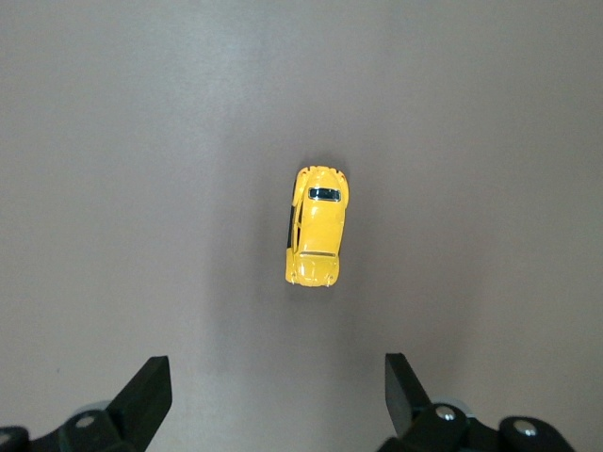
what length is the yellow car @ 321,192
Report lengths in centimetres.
10.4 centimetres
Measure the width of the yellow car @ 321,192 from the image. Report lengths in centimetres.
4.5 centimetres
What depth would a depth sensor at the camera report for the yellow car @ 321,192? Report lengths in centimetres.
29.8 centimetres
